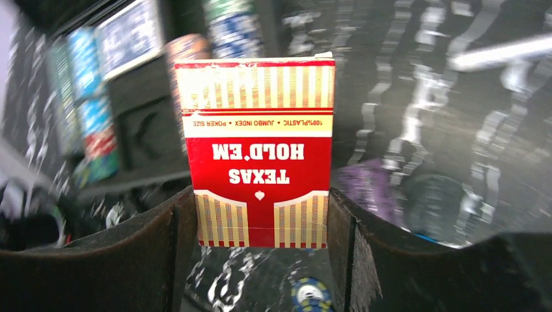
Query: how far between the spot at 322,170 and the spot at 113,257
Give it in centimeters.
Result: roughly 8.6 centimeters
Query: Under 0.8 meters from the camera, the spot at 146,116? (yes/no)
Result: yes
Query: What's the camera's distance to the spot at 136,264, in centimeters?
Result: roughly 7.7 centimeters
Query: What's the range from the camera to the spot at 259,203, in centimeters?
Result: roughly 12.9 centimeters
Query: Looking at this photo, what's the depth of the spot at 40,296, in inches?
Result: roughly 2.0 inches
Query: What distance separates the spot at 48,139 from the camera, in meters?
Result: roughly 0.488 meters
